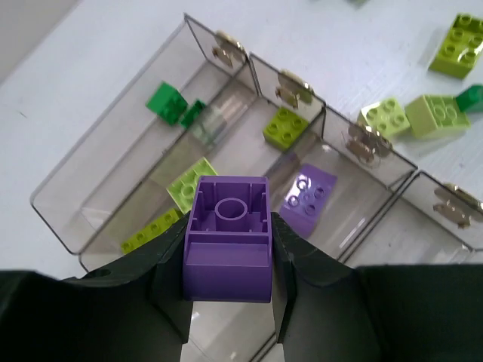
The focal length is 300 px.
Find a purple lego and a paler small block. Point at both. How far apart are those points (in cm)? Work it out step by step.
Purple lego: at (227, 258), depth ≈ 10.3 cm
Paler small block: at (435, 116), depth ≈ 24.0 cm
Gap across the image ≈ 18.2 cm
Depth gap = 24.0 - 10.3 = 13.7 cm
Straight-line distance = √(gap across the image² + depth gap²) = √(18.2² + 13.7²) = 22.8 cm
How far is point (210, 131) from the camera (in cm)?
27.9
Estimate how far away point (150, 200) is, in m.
0.27
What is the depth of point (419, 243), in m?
0.25
